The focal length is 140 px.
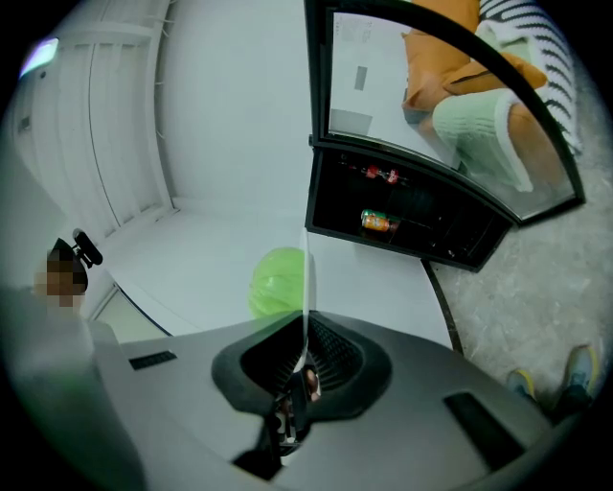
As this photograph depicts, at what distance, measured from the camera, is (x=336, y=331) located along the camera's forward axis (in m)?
0.072

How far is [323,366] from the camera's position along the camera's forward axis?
82 millimetres

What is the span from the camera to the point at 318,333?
8.7 cm

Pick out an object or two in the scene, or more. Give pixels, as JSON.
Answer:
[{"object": "cabbage", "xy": [279, 281]}]

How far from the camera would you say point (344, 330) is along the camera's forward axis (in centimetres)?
7.2

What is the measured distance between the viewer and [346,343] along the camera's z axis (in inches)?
2.50

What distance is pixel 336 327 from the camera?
0.251ft
